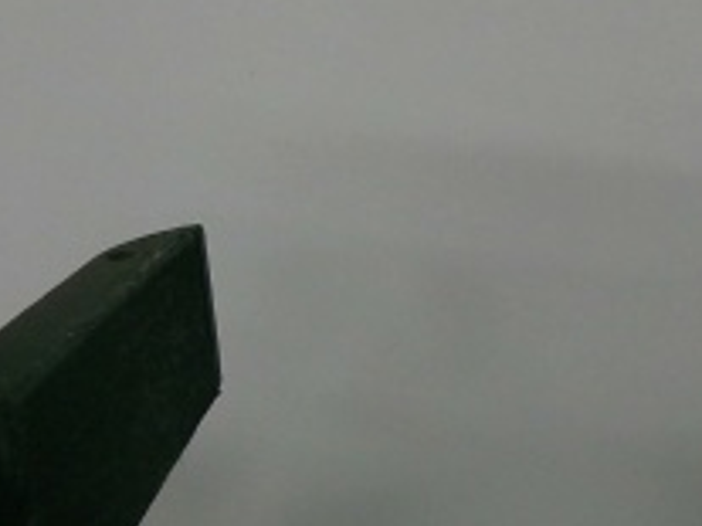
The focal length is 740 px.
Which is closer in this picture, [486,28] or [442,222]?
[442,222]

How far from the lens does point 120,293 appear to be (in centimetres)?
6.9

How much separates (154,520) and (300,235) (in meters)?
0.054

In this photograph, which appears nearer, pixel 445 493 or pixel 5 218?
pixel 445 493

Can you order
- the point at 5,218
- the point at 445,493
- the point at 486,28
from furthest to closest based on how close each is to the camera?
the point at 486,28 > the point at 5,218 > the point at 445,493

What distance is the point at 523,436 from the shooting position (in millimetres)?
114

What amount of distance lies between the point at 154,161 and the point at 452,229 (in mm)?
64

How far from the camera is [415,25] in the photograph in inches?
7.07

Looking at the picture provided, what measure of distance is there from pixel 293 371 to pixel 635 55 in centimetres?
11.0

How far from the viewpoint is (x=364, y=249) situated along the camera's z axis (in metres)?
0.140

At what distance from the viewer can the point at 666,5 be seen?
17.6cm

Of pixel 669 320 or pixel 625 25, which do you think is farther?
pixel 625 25

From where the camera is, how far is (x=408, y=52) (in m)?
0.174

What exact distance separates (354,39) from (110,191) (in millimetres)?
66

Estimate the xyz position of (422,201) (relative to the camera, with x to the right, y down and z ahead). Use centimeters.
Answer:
(1.4, -1.2, 14.5)

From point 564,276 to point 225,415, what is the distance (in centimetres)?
6.2

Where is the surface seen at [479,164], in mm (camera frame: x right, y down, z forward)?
(27, -20, 149)

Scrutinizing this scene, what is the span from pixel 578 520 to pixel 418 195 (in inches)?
2.68

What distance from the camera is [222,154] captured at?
0.159 m

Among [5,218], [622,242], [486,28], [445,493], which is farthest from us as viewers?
[486,28]

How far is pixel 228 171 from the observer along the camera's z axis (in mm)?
156

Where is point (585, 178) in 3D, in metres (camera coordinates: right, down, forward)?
(0.048, -0.017, 0.144)

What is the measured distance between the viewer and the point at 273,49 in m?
0.179
